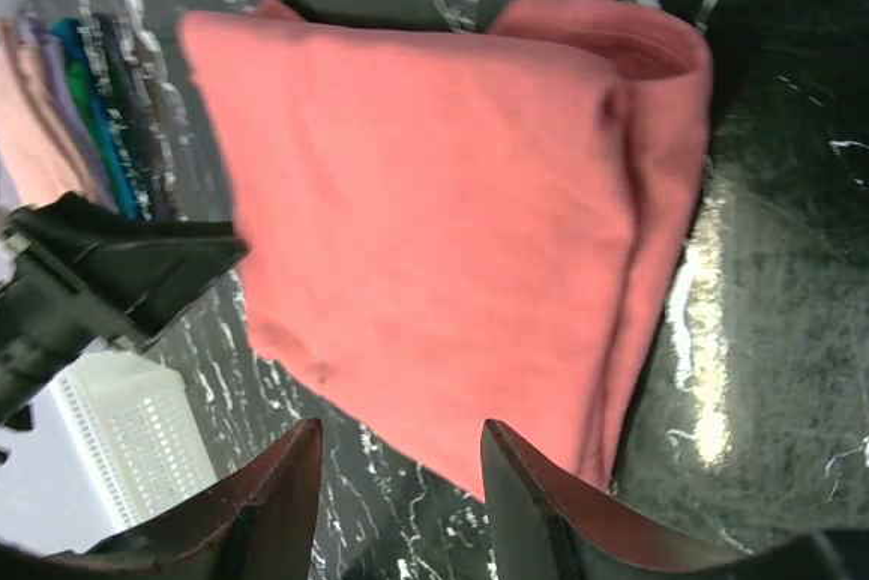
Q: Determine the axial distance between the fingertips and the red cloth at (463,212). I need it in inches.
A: 4.3 in.
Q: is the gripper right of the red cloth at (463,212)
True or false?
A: False.
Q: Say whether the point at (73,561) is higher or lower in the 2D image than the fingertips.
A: Lower.
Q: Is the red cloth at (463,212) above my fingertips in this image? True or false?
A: True.
